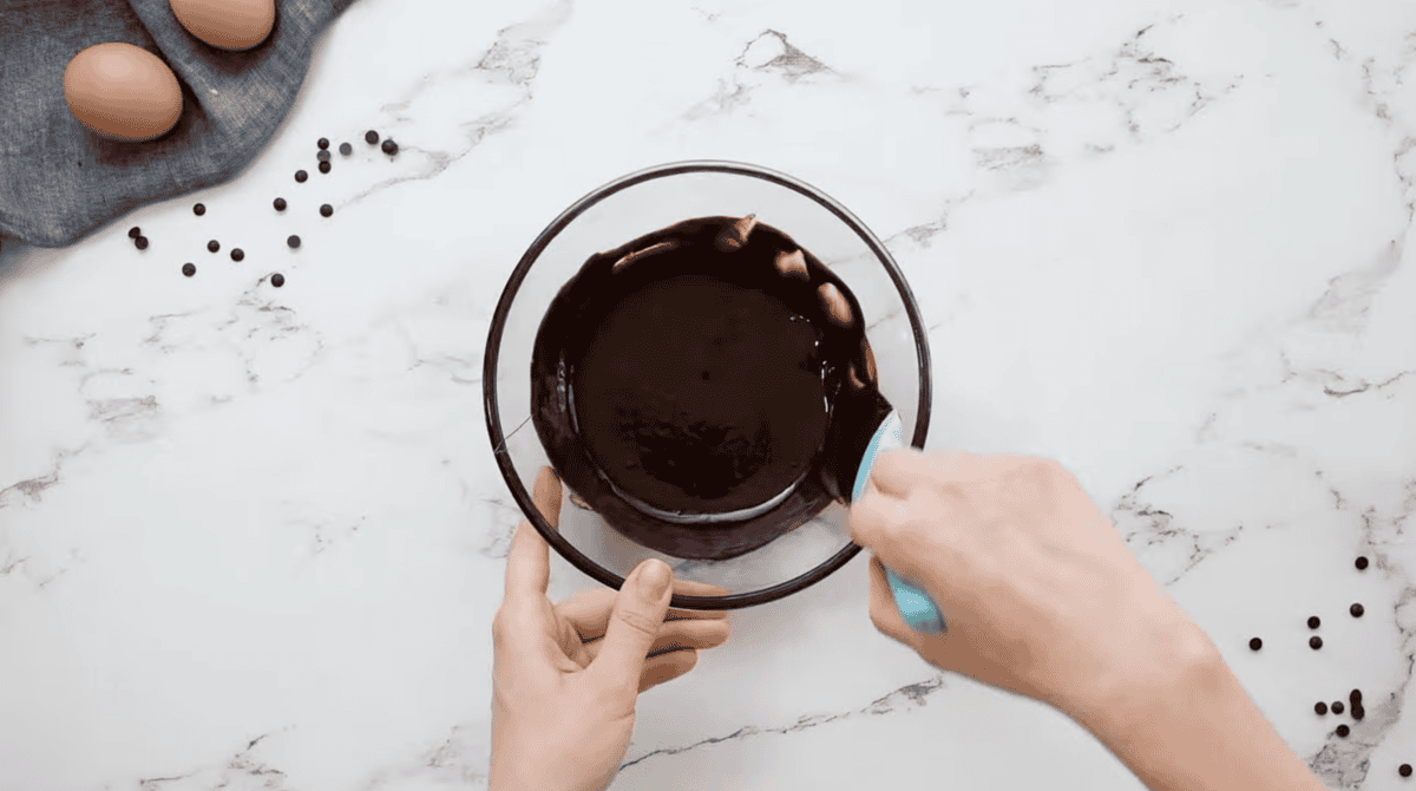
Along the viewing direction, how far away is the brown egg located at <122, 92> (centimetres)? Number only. 51.0
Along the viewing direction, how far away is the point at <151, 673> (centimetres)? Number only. 54.5
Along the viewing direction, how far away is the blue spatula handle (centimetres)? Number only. 41.5
